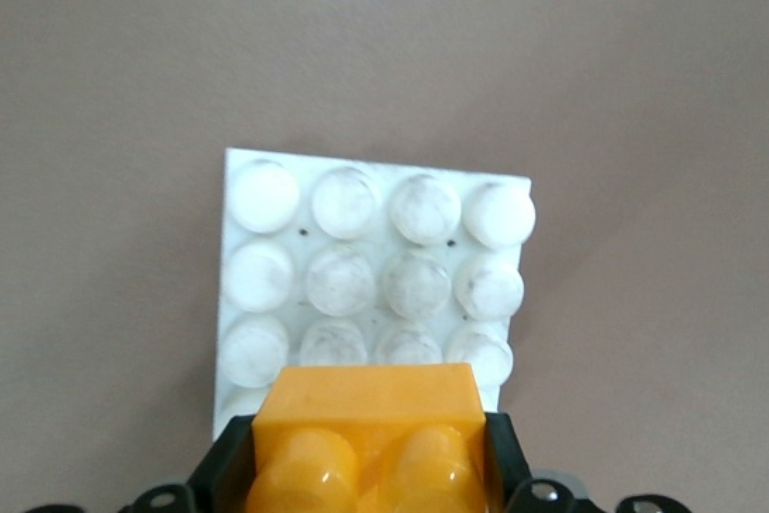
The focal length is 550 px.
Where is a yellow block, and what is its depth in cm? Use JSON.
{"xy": [359, 444], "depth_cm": 14.2}
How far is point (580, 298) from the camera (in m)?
0.258
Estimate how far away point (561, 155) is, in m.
0.244
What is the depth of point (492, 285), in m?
0.227
